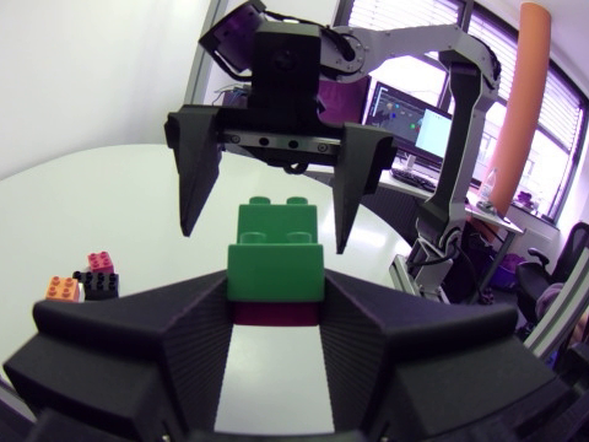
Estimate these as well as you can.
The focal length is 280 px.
Along the viewing direction, how far away is pixel (336,95)?
Looks like 135.7 cm.
Which lies at the greater depth: pixel (239,63) or pixel (253,251)?
The more distant is pixel (239,63).
Tell me how far into the scene pixel (480,129) sits, measured from the camera.
About 38.1 cm from the camera.
How far off is pixel (346,91) from pixel (253,251)?
Approximately 149.8 cm.
Looking at this photo, what's the depth of pixel (454,162)?
Estimated at 40.7 cm.
Report the point-to-point distance between pixel (480,129) and pixel (336,95).
About 110.4 cm.
Depth of pixel (346,91) from the viewer?
138.1 cm from the camera.
What depth would a depth sensor at the camera report for pixel (408,209)?
Maybe 192.5 cm.
